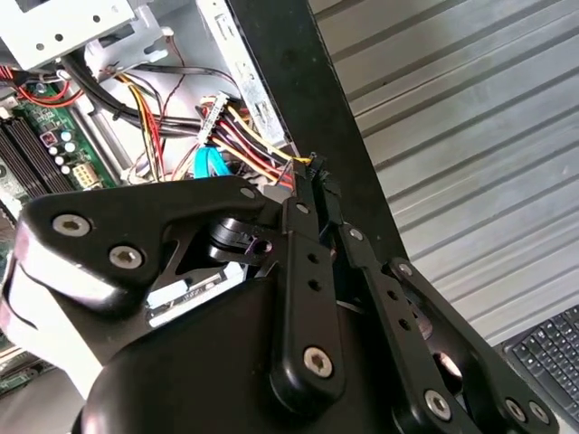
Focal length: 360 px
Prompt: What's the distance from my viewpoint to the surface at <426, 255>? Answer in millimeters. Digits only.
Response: 423

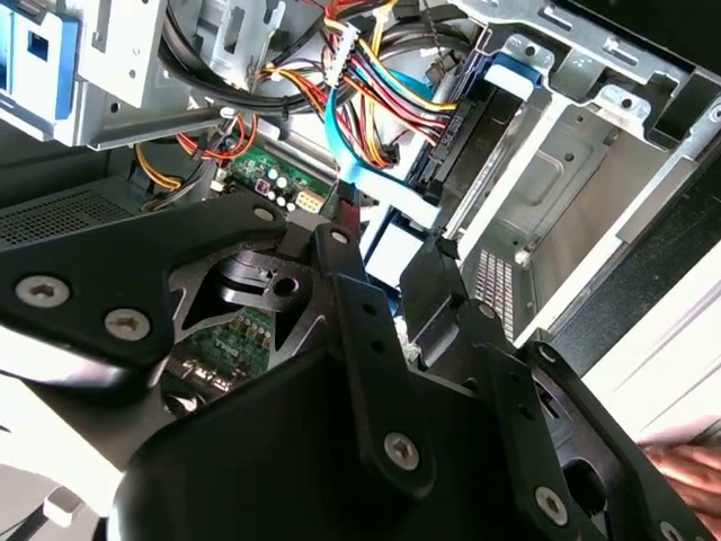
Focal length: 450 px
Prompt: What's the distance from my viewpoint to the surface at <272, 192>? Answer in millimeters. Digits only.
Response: 351

